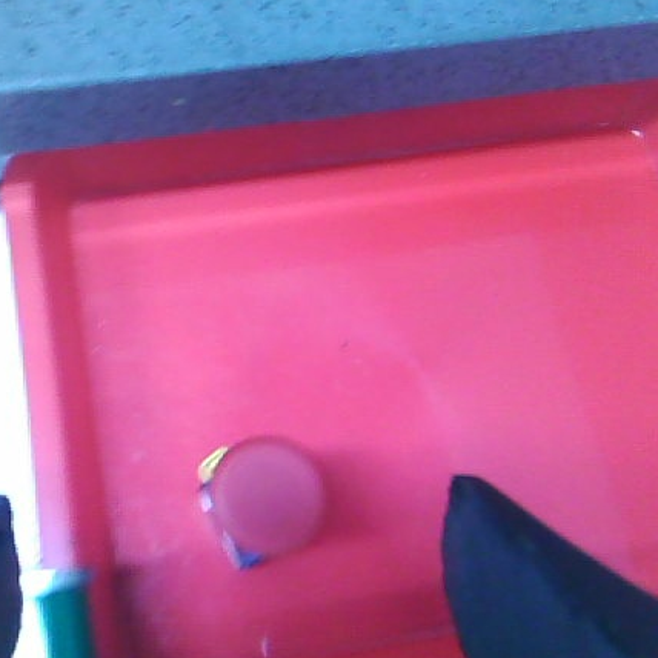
sideways move to the red tray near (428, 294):
Right by 9.4 cm.
approach-axis distance from the fingertips to the red tray:
23.6 cm.
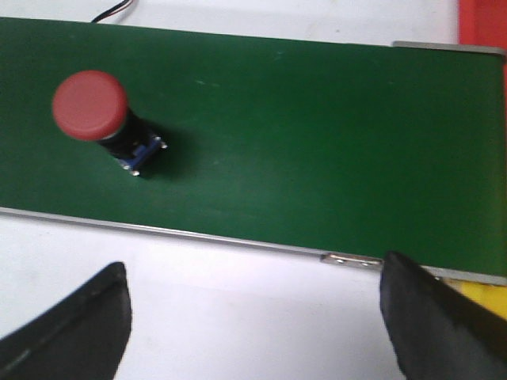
sideways move to the red button:
Left by 8.2 cm.
approach-axis distance from the fingertips to the red button:
10.1 cm.
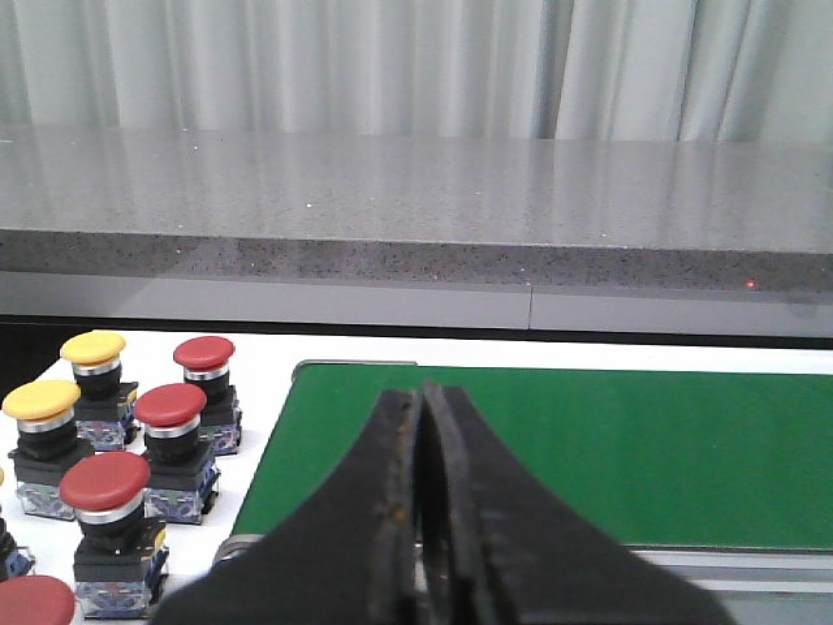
sideways move to the red button near (106, 481):
Left by 14.0 cm.
approach-axis distance from the fingertips to the yellow button near (94, 348):
28.2 cm.
